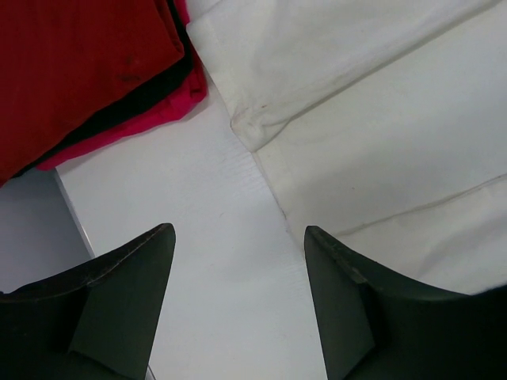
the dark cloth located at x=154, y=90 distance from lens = 251 mm.
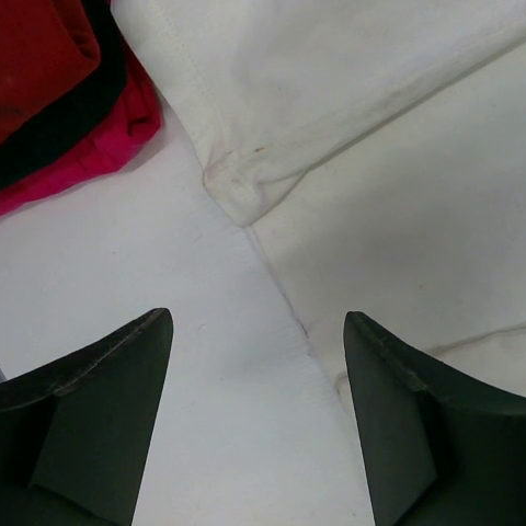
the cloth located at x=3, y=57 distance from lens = 153 mm.
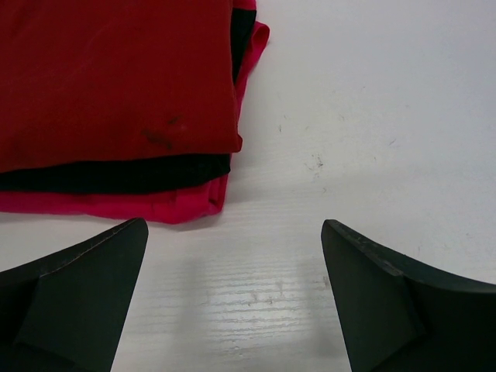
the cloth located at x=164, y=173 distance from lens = 183 mm.
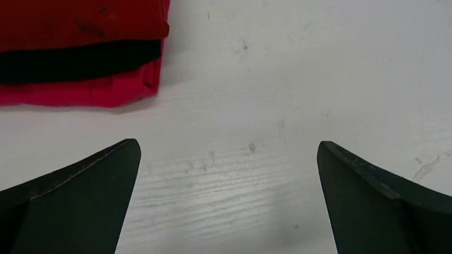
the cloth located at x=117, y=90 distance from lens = 216 mm.
